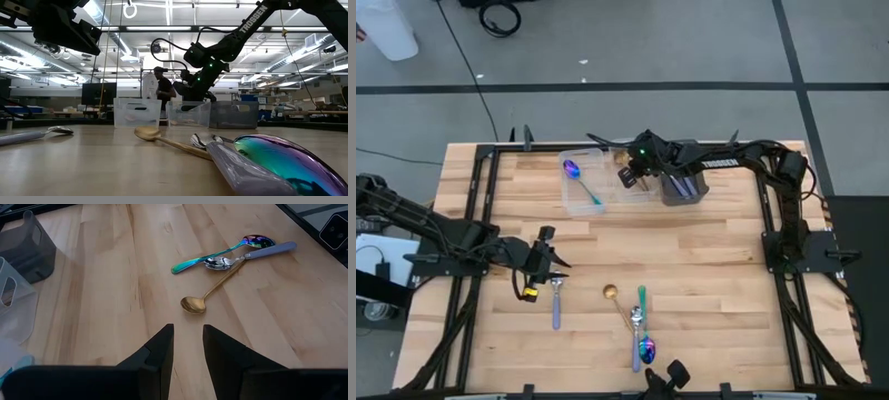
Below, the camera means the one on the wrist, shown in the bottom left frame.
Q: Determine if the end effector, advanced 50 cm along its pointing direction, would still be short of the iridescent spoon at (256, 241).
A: No.
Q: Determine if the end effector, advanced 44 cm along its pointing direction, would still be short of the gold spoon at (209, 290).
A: No.
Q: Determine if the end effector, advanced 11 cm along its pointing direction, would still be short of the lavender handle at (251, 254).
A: Yes.
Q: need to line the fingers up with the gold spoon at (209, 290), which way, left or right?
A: Easy: right.
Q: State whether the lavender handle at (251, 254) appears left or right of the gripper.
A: Hmm, right.
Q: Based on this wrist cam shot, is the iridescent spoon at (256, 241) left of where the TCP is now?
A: No.
